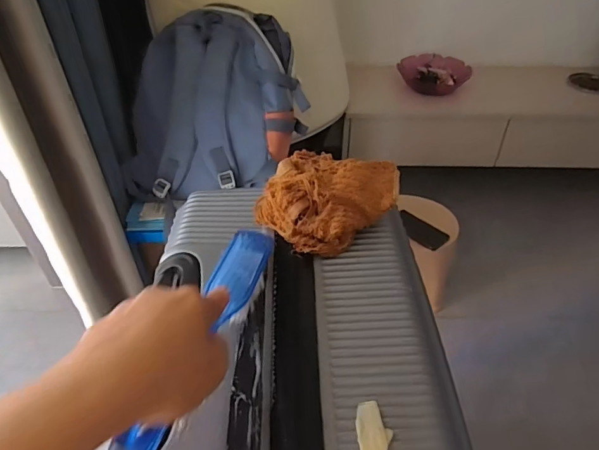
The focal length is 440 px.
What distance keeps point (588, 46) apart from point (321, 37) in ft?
2.717

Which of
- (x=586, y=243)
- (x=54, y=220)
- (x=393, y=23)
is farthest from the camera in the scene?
(x=393, y=23)

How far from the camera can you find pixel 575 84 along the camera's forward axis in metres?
1.379

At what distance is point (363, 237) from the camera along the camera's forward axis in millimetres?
468

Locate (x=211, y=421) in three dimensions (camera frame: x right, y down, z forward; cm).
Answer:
(-6.4, 14.2, 32.1)

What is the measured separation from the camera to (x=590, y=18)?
132.5 cm

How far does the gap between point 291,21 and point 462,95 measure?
1.915ft

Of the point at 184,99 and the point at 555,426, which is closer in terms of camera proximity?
the point at 184,99

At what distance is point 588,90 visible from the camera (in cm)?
135.8

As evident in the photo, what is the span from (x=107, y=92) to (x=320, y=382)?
0.739 metres

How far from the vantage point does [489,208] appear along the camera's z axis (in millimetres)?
1427

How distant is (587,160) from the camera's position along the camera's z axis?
4.398ft

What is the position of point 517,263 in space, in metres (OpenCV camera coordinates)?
(0.698, 0.125, 1.420)

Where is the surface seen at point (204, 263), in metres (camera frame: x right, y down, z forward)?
(-0.094, 0.038, 0.434)

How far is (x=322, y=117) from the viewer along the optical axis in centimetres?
126.8

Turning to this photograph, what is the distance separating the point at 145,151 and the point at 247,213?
54.1cm

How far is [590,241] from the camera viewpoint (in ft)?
4.386

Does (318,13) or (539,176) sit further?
(539,176)

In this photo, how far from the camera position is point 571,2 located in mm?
1322

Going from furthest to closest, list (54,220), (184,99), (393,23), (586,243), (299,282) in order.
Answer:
1. (393,23)
2. (586,243)
3. (184,99)
4. (54,220)
5. (299,282)

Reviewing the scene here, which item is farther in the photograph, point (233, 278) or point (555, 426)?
point (555, 426)

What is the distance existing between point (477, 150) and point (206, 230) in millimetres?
1128

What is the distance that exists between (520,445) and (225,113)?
1043mm
